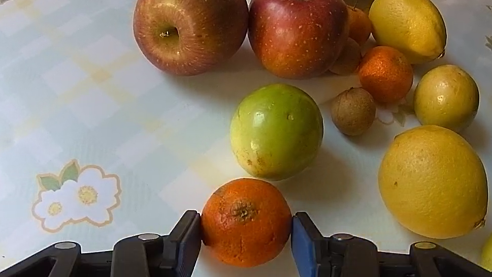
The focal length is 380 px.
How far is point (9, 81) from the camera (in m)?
0.204
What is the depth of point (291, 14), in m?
0.197
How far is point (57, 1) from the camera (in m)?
0.252
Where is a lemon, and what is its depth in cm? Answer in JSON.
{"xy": [406, 23], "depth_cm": 24.3}
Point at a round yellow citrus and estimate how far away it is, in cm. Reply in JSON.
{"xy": [446, 97], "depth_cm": 21.4}
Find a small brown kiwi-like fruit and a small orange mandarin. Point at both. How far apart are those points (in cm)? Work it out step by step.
Small brown kiwi-like fruit: at (353, 111), depth ≈ 20.9 cm
Small orange mandarin: at (386, 74), depth ≈ 22.6 cm
Gap across the image ≈ 3.7 cm
Depth gap = 22.6 − 20.9 = 1.7 cm
Straight-line distance = √(gap across the image² + depth gap²) = √(3.7² + 1.7²) = 4.1 cm
